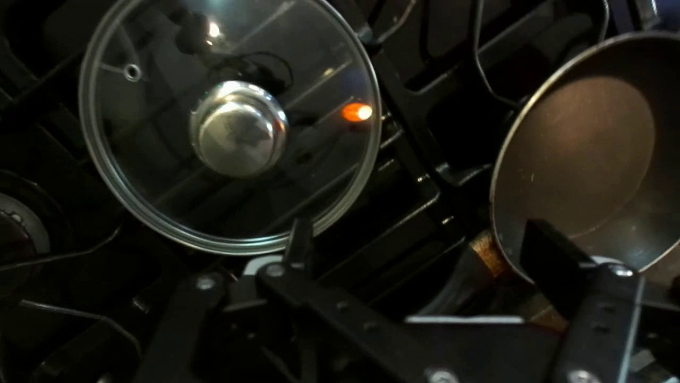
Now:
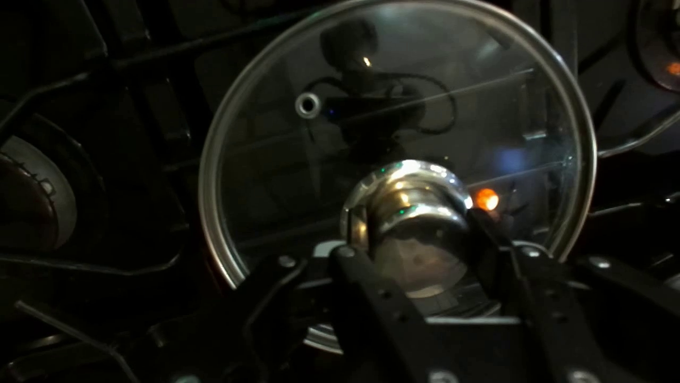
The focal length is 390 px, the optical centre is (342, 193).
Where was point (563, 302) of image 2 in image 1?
on the gripper
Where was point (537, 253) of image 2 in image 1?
on the gripper
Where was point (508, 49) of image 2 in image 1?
out of view
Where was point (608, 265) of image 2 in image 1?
on the gripper
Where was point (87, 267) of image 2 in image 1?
[58, 256]
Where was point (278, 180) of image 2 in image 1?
[161, 144]
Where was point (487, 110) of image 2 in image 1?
[280, 39]
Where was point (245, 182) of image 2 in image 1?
[138, 153]
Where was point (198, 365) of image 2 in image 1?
on the gripper
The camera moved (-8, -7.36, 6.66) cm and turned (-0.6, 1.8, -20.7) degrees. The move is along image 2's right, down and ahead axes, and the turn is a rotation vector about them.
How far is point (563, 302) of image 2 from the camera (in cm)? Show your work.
Match in image 1: it moves with the camera, so can't triangulate
Estimated depth ≈ 9.3 cm
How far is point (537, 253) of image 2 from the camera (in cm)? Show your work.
Match in image 1: it moves with the camera, so can't triangulate
Estimated depth ≈ 12.5 cm
